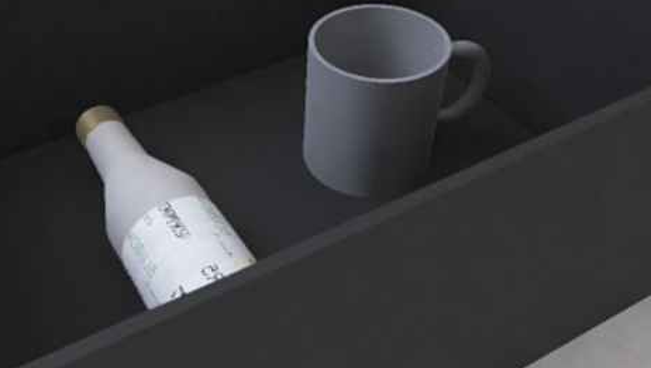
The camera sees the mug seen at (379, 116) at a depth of 43.0 centimeters.
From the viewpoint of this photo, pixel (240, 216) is 45.7 centimeters away.
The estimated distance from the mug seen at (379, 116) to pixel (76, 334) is 20.9 centimeters.
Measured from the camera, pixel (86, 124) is 44.9 centimeters away.
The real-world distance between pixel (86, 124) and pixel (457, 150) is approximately 24.7 centimeters.
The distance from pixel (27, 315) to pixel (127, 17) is 20.4 centimeters.
